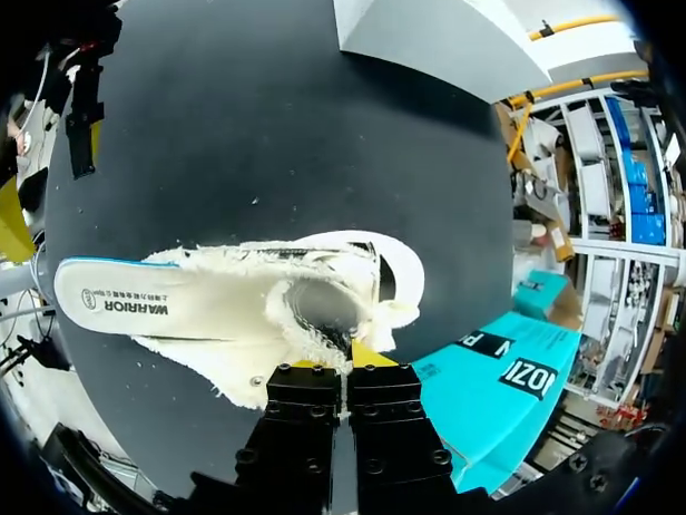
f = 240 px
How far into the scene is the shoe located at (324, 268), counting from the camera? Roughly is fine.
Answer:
13cm
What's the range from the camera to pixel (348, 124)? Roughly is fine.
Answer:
21cm
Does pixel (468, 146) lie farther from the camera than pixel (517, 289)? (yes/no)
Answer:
no
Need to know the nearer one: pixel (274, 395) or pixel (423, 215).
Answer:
pixel (274, 395)
